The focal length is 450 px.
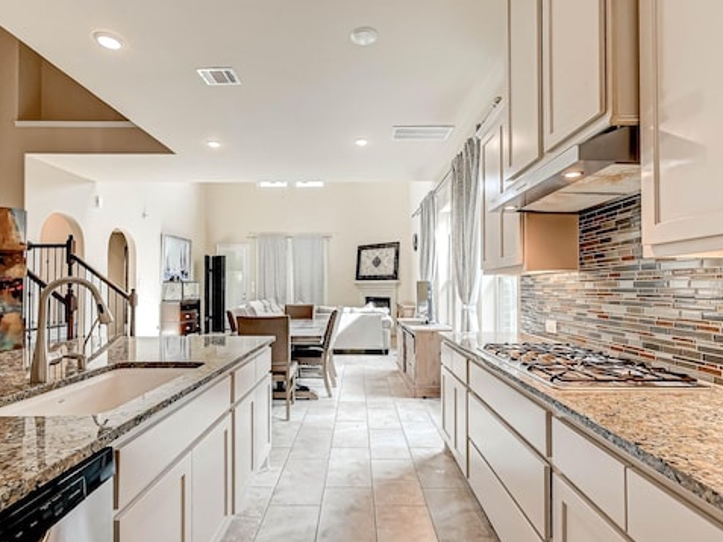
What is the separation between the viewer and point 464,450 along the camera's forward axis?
2583 mm

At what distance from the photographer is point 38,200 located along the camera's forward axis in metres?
5.03

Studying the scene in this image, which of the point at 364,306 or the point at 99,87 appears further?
the point at 364,306

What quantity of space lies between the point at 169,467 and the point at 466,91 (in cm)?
308

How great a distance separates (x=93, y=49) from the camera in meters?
2.75

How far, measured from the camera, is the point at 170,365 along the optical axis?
193cm

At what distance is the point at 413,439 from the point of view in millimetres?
3556

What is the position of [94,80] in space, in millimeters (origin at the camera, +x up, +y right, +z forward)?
(1324, -1864, 3172)

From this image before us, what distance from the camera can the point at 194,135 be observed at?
4.23 metres

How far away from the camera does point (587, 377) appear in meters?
1.55

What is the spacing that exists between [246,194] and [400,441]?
862 cm

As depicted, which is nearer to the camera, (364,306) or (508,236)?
(508,236)

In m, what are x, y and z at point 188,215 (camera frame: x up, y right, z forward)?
(1.18, -3.72, 9.70)

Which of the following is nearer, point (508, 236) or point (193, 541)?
point (193, 541)

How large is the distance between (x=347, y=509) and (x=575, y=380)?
5.06 feet

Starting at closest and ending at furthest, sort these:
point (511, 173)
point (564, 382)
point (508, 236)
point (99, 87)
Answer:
point (564, 382), point (511, 173), point (508, 236), point (99, 87)

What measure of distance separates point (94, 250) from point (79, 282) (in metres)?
4.97

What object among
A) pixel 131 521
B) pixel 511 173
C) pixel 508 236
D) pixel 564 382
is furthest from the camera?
pixel 508 236

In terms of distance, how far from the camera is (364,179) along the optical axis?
6091 mm

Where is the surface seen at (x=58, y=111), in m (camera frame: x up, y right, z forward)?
(1.83, -3.48, 5.20)

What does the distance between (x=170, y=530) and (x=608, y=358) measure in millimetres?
1867

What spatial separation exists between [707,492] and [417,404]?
3.97 m

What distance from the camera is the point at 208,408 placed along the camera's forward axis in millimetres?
1744
